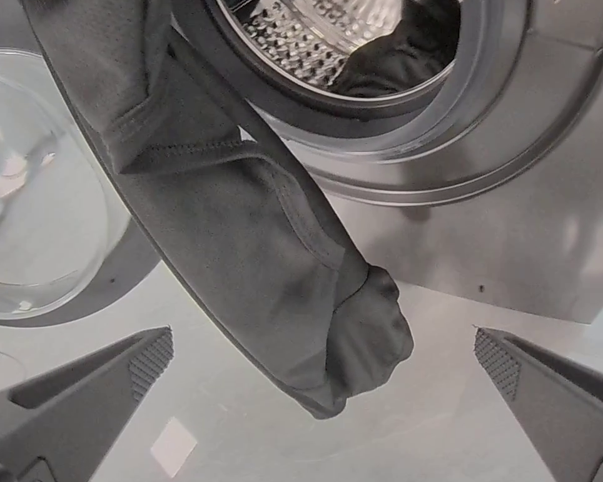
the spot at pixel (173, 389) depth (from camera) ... 24 inches
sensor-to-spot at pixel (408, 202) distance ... 13 inches
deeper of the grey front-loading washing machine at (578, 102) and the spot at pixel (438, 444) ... the spot at pixel (438, 444)
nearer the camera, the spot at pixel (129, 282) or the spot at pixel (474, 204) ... the spot at pixel (474, 204)
